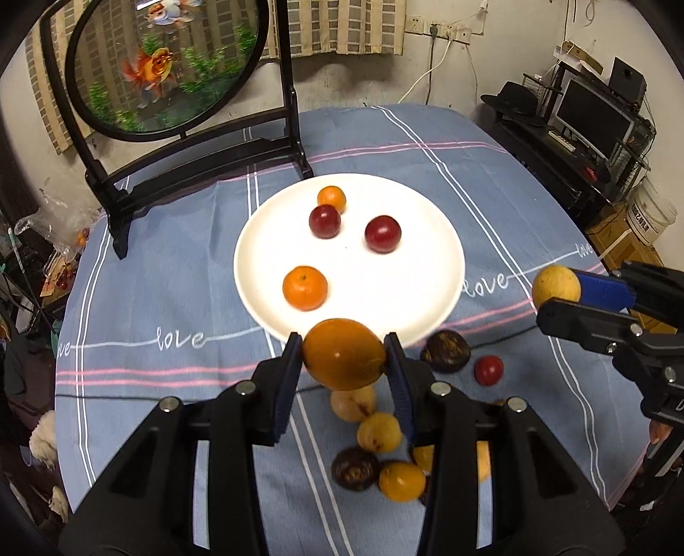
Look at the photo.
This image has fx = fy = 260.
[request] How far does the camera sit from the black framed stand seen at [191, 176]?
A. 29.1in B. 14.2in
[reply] B
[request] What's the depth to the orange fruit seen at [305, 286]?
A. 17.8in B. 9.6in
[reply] B
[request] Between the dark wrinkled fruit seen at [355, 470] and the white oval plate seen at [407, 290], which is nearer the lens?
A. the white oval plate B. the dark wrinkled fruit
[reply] B
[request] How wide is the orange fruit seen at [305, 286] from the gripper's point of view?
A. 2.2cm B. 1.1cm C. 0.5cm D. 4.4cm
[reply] D
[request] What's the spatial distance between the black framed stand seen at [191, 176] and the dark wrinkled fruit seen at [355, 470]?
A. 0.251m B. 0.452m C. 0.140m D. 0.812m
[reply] B
